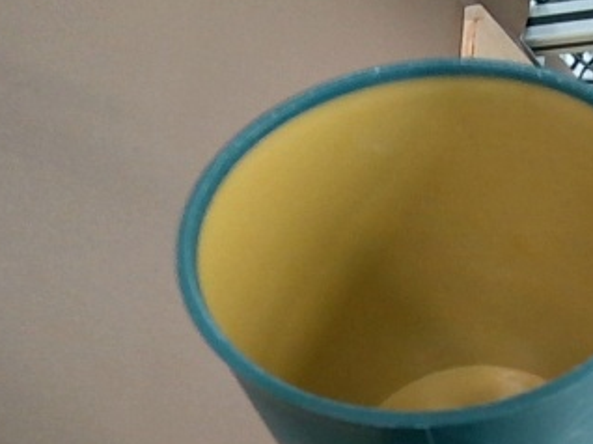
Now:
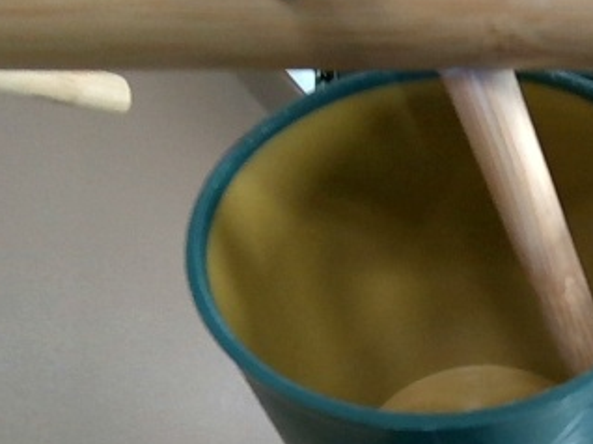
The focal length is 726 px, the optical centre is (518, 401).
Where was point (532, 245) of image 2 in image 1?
moved
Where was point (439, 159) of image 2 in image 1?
moved
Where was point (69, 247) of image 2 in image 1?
[179, 62]
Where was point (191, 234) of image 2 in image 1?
moved
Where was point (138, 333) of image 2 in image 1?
hidden
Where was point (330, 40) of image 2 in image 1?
moved
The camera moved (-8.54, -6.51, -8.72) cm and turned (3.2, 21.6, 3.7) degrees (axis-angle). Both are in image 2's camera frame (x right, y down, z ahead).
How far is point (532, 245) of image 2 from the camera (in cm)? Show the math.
In image 1: it moved, so can't triangulate
Depth ≈ 11.8 cm
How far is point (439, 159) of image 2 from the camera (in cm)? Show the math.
In image 1: it moved, so can't triangulate
Depth ≈ 14.6 cm
